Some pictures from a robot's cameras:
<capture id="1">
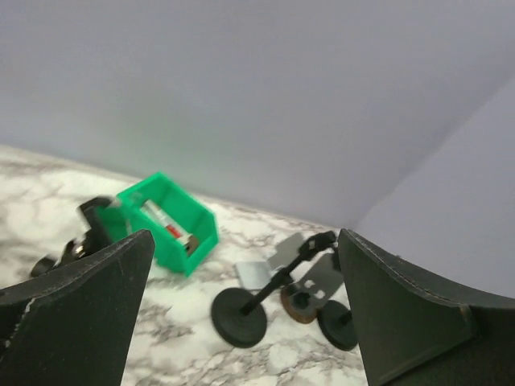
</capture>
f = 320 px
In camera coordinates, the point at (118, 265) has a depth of eleven centimetres.
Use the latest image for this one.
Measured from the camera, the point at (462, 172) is seventy-eight centimetres away.
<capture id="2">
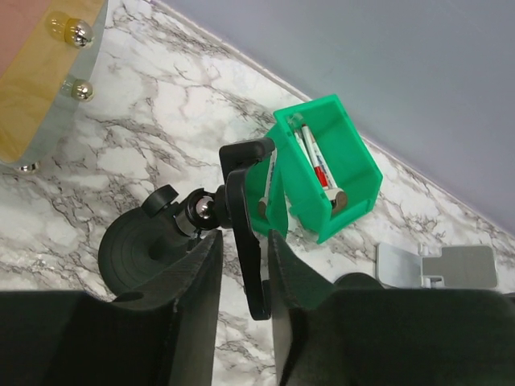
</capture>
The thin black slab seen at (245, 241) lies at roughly fourteen centimetres from the camera.
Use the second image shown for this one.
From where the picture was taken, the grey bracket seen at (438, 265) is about forty-seven centimetres away.
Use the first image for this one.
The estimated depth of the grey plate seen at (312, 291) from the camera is sixty-three centimetres.
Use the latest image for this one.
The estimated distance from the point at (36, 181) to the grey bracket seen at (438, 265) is fifty-three centimetres.
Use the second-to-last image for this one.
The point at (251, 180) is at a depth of seventy-eight centimetres.
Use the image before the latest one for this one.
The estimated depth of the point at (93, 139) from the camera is sixty-one centimetres.
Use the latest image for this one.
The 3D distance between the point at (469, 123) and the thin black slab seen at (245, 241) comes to fifty-one centimetres.
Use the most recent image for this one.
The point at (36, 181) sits thirty-three centimetres from the camera.
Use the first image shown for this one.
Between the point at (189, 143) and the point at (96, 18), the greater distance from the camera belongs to the point at (189, 143).
